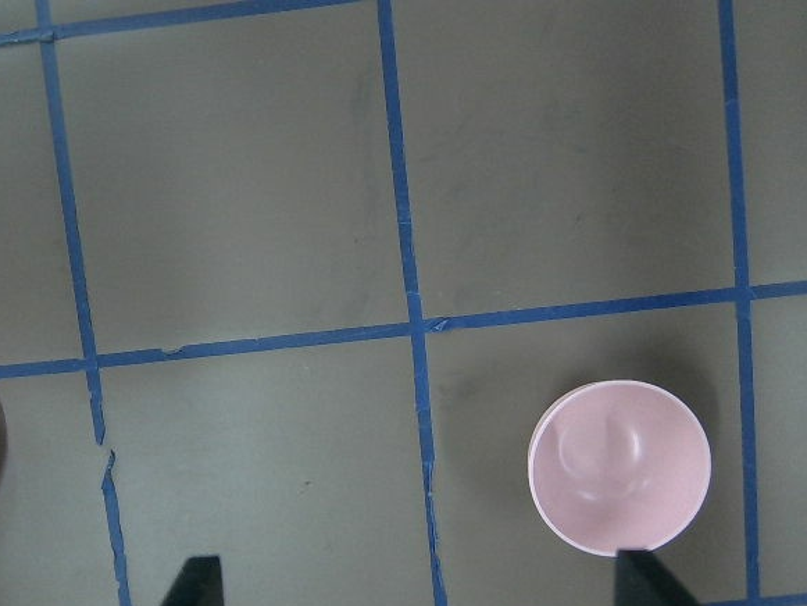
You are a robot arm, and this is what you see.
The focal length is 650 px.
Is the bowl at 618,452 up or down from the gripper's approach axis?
down
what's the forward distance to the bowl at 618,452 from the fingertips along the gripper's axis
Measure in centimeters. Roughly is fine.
30 cm
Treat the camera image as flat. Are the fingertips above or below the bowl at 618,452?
below
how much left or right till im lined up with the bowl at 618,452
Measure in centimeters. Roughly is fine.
right: 17 cm
